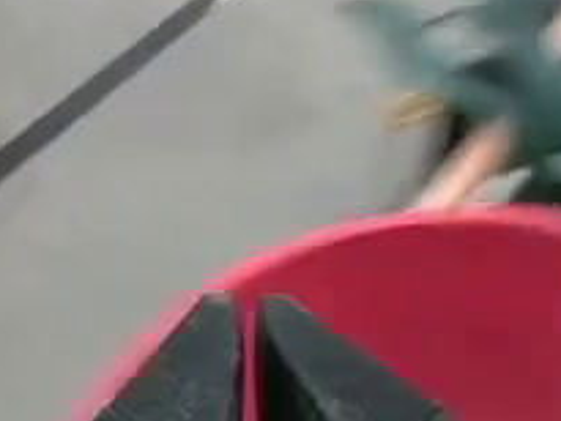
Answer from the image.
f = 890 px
Which one is more in the foreground, the surface at x=275, y=86 or the surface at x=171, y=280?
the surface at x=171, y=280
how about the surface at x=17, y=340, is it farther than 300 centimetres from the camera
(yes/no)
no
Looking at this photo, what's the depth of the surface at x=321, y=206? Measure in centimetres.
166 centimetres
What is the distance between the camera and the surface at x=140, y=386? Measure in centimetres.
8 centimetres
Could you estimate how far the surface at x=64, y=252 is from the camera? Measure in centimetres.
159 centimetres
How far back from the lens is the surface at x=154, y=269? Measure in centimetres.
156 centimetres
